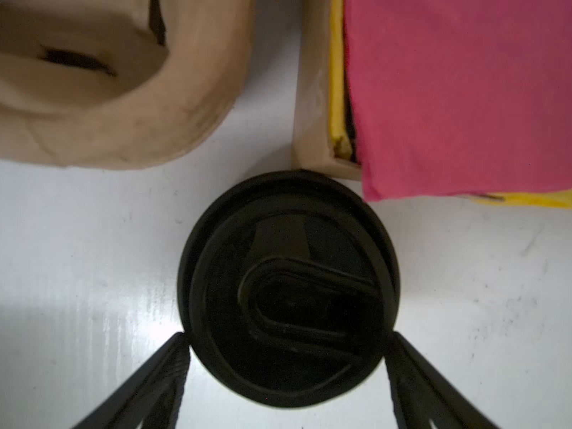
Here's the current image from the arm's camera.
Operator: Could you work out the distance between the point at column 409, row 143 and the point at column 492, row 311 in cm? Roughly is fine. Leave out the unit.
Robot: 14
Operator: Next, the distance between the point at column 422, row 360 and the point at column 556, row 245. In cm, please. Roughly is fine. Leave out the unit.
Robot: 14
Operator: Camera distance of the point at column 199, row 166 in cm? Roughly is fine. Leave out the unit.
Robot: 11
